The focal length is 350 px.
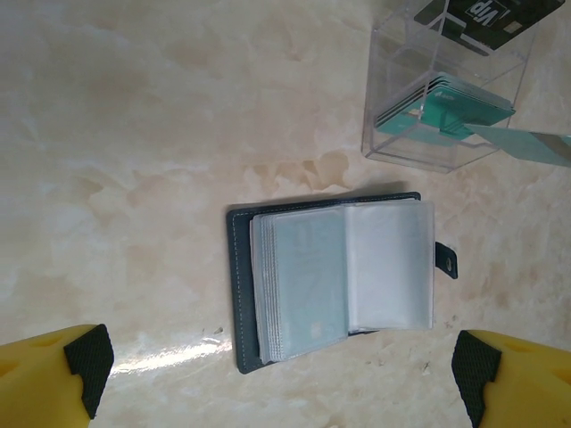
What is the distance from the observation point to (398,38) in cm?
26.9

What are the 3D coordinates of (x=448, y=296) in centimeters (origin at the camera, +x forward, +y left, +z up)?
(32.9, -15.9, -7.5)

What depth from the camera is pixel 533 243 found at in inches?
15.92

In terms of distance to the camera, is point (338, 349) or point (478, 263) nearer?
point (338, 349)

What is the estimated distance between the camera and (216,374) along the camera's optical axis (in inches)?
8.44

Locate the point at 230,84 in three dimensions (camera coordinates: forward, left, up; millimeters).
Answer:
(205, 29, 78)

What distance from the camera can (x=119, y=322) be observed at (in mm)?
184

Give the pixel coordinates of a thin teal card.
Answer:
(525,145)

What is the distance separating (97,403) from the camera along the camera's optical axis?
89mm

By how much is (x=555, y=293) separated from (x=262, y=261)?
0.44 meters

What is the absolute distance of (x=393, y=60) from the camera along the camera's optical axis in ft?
0.88

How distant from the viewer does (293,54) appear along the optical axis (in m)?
0.22

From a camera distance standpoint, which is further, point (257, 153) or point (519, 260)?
point (519, 260)

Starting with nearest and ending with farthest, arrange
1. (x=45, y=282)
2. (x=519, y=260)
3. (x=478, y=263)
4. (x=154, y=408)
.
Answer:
(x=45, y=282), (x=154, y=408), (x=478, y=263), (x=519, y=260)

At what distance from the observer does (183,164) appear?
0.20 m

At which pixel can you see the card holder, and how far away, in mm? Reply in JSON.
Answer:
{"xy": [332, 276], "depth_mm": 239}

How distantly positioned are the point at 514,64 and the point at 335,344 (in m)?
0.33

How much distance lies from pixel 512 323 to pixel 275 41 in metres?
0.40

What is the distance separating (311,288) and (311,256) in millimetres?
21
